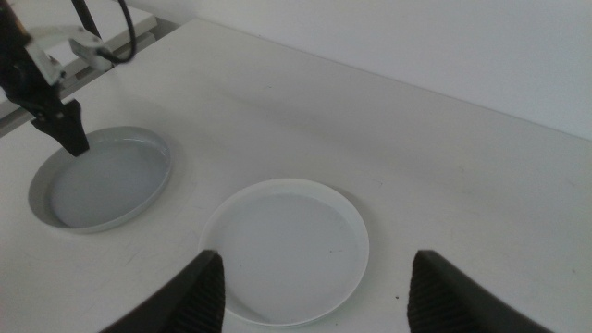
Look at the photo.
Would you say the spot at column 309, row 297 lies more than 900 millimeters from where the camera is? Return a boolean.
False
What's the range from the camera to the spot at column 437, row 267?
Roughly 102 millimeters
Work out how far the spot at column 95, row 87 is from the camera's viewpoint.
Roughly 737 millimeters
For this image, determine the depth of the spot at column 535, row 258.
Roughly 444 millimeters
For this image, determine the depth of the spot at column 562, row 98.
Roughly 546 millimeters
What's nearer the camera in this picture, the spot at column 531, row 160 or the spot at column 413, row 101?
The spot at column 531, row 160
